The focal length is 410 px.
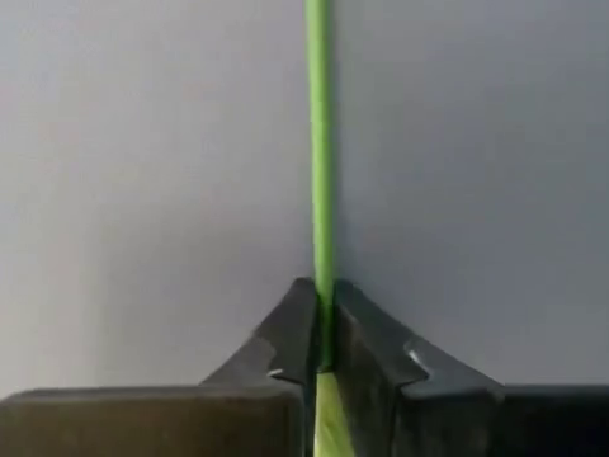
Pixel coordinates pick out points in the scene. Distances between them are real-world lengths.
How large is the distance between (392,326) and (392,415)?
0.79 inches

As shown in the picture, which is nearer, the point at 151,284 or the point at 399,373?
the point at 399,373

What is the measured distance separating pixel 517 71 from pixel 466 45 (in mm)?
13

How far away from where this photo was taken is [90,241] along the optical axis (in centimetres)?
10.1

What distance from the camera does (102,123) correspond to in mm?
98

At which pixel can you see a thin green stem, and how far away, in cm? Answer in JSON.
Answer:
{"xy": [317, 151], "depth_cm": 9.5}

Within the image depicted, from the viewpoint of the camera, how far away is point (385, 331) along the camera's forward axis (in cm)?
7.6

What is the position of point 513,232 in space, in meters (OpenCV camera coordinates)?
(0.049, 0.001, 0.099)

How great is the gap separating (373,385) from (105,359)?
7.4 centimetres

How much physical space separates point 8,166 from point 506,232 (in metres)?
0.124

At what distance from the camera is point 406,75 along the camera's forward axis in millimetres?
95

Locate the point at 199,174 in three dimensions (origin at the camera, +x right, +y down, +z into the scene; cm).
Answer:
(-2.5, -1.3, 9.9)

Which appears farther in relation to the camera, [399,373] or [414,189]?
[414,189]

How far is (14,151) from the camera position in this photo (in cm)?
9.9

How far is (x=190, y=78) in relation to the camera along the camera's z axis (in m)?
0.096

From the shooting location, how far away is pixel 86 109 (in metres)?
0.097

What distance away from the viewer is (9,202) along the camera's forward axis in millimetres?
100
